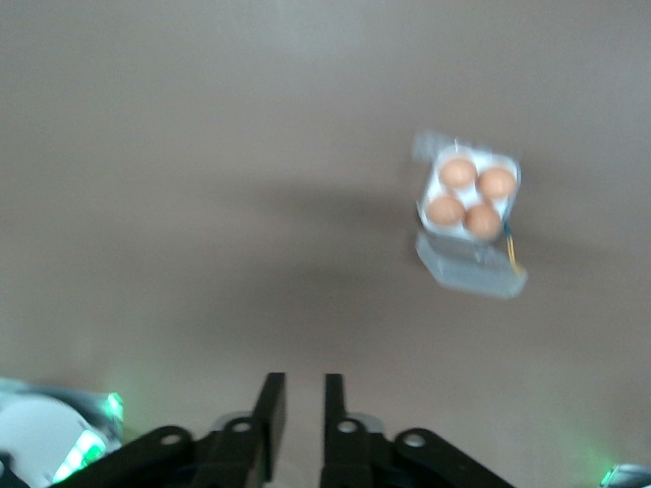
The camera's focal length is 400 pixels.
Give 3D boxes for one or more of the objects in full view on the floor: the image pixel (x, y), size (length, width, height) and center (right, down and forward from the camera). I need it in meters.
- clear plastic egg carton: [439, 150], [0.124, 0.106, 0.036], [0.160, -0.062, 0.467] m

